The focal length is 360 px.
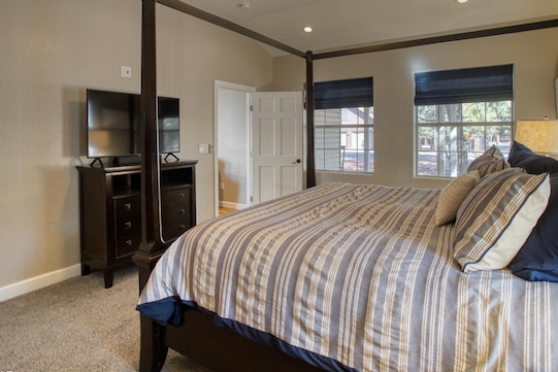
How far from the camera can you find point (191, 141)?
4.16 meters

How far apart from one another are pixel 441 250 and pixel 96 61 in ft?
10.3

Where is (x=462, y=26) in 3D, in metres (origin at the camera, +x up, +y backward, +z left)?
(1.94, -4.37, -2.22)

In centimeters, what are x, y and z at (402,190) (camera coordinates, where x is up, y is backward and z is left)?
(-3, -292, -99)

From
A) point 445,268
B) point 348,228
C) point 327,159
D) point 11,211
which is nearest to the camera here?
point 445,268

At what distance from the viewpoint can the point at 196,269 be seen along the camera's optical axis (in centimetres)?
157

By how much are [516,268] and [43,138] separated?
3.15 meters

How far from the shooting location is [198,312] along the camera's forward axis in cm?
164

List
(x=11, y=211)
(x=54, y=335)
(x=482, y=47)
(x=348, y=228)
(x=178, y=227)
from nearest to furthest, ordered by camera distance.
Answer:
(x=348, y=228), (x=54, y=335), (x=11, y=211), (x=178, y=227), (x=482, y=47)

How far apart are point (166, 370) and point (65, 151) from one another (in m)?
2.04

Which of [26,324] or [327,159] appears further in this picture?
[327,159]

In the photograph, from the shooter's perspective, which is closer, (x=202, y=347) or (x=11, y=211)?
(x=202, y=347)

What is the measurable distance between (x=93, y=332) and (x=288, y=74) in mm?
4501

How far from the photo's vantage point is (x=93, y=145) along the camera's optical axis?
115 inches

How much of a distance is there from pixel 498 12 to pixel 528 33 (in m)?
0.41

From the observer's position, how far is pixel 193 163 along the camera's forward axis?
3.74 m

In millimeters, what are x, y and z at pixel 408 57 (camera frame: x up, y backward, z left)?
(1700, -4725, -1703)

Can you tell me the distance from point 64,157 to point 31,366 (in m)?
1.67

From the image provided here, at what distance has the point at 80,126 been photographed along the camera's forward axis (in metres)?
3.01

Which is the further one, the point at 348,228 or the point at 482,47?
the point at 482,47

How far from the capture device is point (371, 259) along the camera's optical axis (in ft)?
4.19

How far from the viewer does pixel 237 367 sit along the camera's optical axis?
1.56 metres

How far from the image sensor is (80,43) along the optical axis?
2.95 m
